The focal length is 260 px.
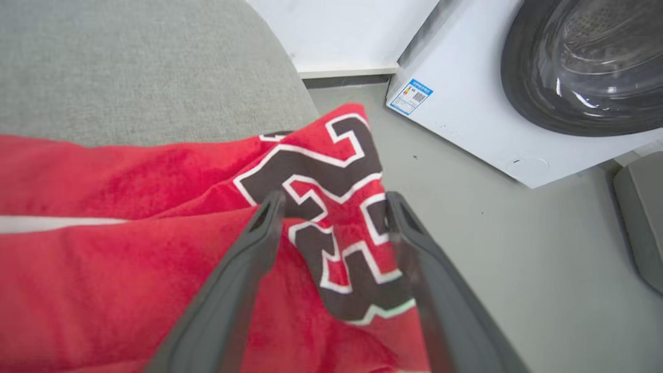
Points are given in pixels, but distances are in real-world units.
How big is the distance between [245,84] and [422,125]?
690 millimetres

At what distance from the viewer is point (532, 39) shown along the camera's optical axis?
0.49m

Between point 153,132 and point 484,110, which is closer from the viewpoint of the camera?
point 153,132

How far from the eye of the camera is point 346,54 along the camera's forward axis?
63.5cm

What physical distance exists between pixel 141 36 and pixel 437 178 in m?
0.72

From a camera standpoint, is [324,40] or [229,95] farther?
[324,40]

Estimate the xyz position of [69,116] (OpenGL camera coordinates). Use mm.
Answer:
(-137, 35, -127)

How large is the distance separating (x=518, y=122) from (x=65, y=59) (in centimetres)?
87.1

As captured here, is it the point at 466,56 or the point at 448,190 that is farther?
the point at 448,190

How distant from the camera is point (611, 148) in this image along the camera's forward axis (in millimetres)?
658

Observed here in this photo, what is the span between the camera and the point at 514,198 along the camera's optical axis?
0.81 meters

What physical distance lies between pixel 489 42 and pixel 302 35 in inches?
16.31

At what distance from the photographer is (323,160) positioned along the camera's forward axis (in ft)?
0.37

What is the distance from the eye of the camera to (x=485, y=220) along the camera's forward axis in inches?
27.95

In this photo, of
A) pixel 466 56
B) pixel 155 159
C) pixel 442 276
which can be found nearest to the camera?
pixel 442 276

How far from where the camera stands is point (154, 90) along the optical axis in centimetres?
15.3

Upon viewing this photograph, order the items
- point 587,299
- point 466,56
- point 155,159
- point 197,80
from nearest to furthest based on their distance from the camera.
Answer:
point 155,159 < point 197,80 < point 466,56 < point 587,299

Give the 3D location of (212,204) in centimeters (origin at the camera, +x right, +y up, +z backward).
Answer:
(-5.6, -1.0, -12.0)

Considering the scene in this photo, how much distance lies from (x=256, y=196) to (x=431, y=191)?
642 mm

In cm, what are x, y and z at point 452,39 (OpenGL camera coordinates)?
(27.8, 32.8, -56.4)

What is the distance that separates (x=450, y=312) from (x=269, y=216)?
6.2cm

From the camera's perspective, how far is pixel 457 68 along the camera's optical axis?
612 mm

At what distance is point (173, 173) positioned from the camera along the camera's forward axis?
12.1 cm
